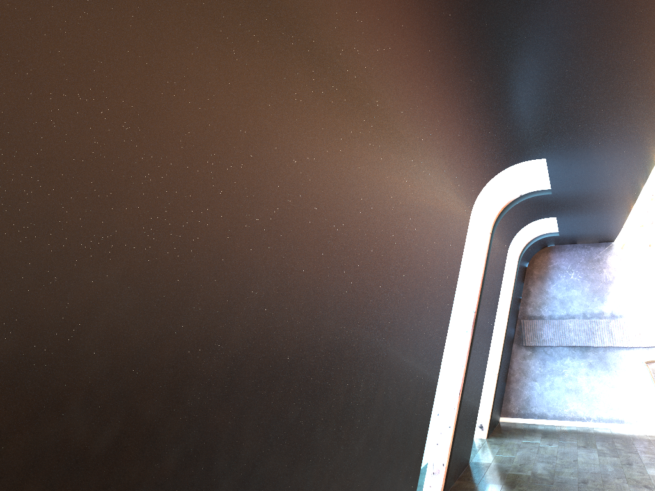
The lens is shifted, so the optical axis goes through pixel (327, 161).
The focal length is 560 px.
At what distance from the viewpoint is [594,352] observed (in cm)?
969

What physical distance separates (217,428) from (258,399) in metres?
0.23

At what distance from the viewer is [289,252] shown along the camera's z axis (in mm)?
1979

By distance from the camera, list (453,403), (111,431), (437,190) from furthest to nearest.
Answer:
1. (453,403)
2. (437,190)
3. (111,431)

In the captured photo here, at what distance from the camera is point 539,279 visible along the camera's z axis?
10.3m

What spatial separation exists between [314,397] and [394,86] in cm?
141

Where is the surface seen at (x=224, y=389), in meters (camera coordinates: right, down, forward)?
(-0.32, 0.70, 1.73)

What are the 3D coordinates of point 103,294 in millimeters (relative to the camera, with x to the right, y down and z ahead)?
(-492, 293, 1236)

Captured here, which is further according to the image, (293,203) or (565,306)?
(565,306)

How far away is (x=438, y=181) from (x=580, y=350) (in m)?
7.79

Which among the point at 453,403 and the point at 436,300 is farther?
the point at 453,403

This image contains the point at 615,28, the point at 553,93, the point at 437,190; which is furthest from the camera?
the point at 437,190

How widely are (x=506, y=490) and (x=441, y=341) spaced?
2668 millimetres

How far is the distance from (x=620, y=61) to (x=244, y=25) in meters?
2.28

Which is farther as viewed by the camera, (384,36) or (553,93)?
(553,93)

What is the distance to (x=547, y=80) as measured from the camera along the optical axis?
10.5ft

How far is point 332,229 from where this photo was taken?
228 cm

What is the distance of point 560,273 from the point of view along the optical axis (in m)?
10.2

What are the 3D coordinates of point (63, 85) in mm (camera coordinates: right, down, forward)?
(-504, -145, 1068)

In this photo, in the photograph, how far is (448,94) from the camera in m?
3.10

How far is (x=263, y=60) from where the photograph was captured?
166 cm

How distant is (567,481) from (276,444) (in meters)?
5.63

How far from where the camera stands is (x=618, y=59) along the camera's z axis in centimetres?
296
